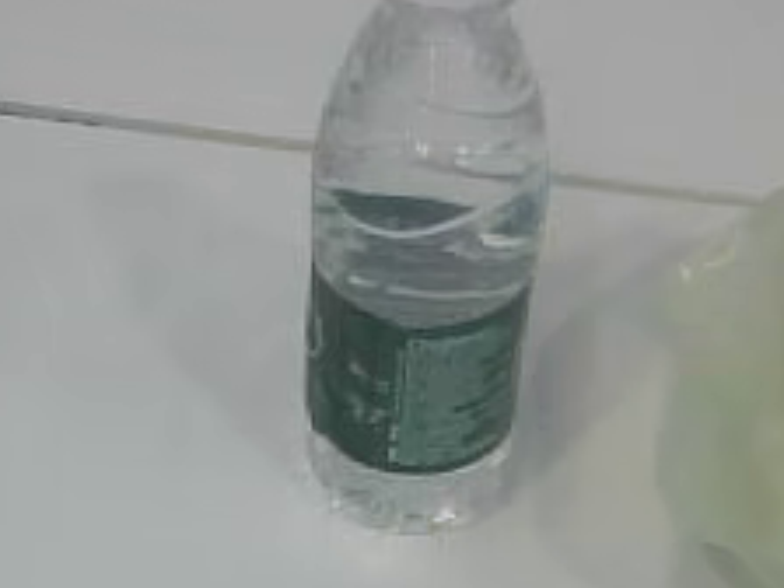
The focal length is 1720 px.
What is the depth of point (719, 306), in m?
0.486
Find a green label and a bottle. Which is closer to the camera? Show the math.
Green label: pixel (411, 400), depth ≈ 42.8 cm
Bottle: pixel (435, 134), depth ≈ 38.8 cm
Depths: 38.8 < 42.8
Closer to the camera: bottle
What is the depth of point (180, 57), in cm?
62.7
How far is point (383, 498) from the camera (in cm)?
45.8
